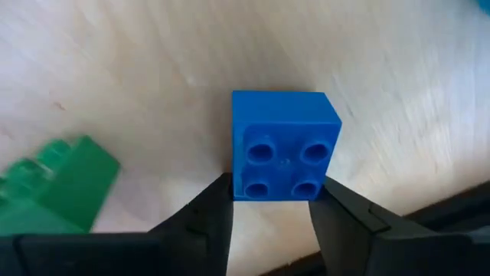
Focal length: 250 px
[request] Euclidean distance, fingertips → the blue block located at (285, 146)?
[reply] It measures 3.7cm.
